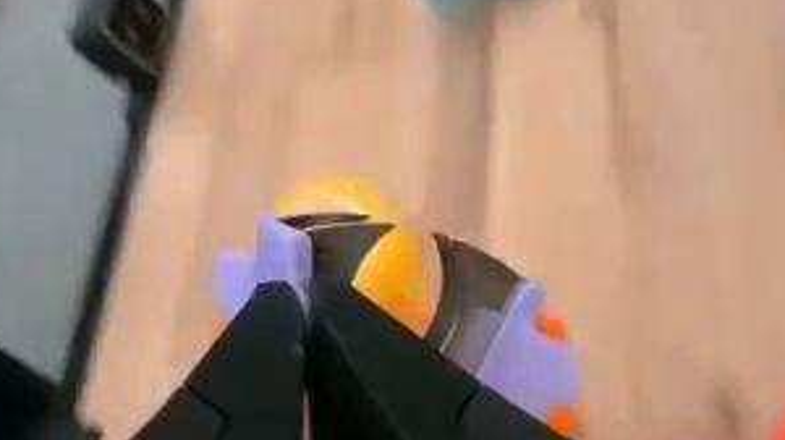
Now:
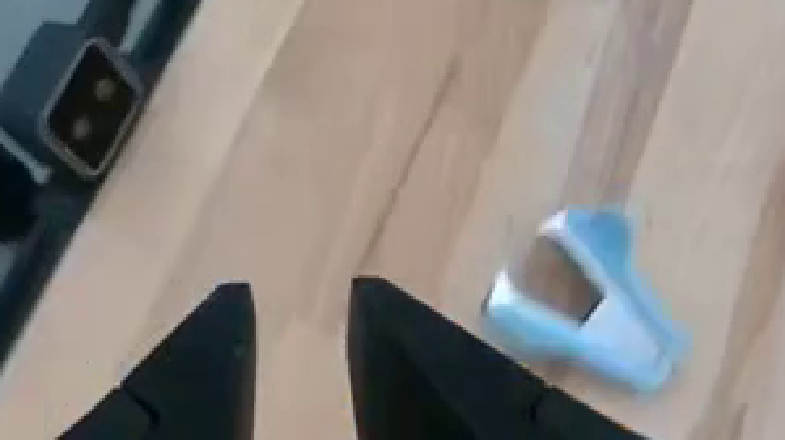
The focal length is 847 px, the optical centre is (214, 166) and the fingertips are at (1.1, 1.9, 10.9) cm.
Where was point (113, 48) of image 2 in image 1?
out of view
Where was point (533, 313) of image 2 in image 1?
out of view
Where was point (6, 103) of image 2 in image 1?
[79, 30]
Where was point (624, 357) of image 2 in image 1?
out of view
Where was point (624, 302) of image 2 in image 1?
out of view
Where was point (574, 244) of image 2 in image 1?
out of view
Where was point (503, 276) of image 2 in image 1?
out of view
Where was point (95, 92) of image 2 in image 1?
[136, 12]
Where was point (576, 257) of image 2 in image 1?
out of view
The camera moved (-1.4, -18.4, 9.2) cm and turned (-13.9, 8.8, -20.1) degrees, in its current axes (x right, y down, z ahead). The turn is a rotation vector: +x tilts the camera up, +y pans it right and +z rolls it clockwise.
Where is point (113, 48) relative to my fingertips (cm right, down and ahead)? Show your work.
Match in image 1: out of view, so can't triangulate
Estimated depth ~ 34.0 cm
Right of the camera = (x - centre x) * depth / focal length = (113 - 214) * 34.0 / 847 = -4.1 cm
Down from the camera = (y - centre y) * depth / focal length = (48 - 166) * 34.0 / 847 = -4.7 cm
From the fingertips = (right, down, depth) - fingertips = (-4.1, -4.7, 34.0) - (1.1, 1.9, 10.9) = (-5.2, -6.6, 23.1) cm
Between the fingers? no
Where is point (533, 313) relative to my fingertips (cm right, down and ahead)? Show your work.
Match in image 1: out of view, so can't triangulate
Estimated depth ~ 25.8 cm
Right of the camera = (x - centre x) * depth / focal length = (533 - 214) * 25.8 / 847 = 9.7 cm
Down from the camera = (y - centre y) * depth / focal length = (313 - 166) * 25.8 / 847 = 4.5 cm
From the fingertips = (right, down, depth) - fingertips = (9.7, 4.5, 25.8) - (1.1, 1.9, 10.9) = (8.6, 2.6, 14.9) cm
Between the fingers? no
